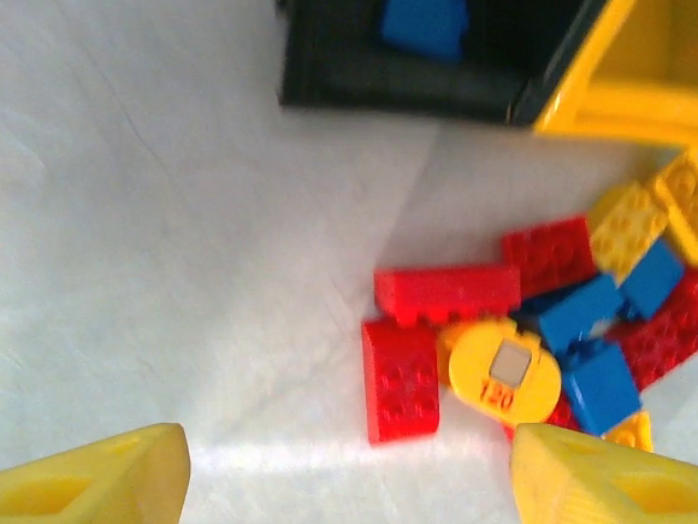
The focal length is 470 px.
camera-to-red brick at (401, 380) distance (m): 0.219
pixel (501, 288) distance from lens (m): 0.221
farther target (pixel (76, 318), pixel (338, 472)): pixel (338, 472)
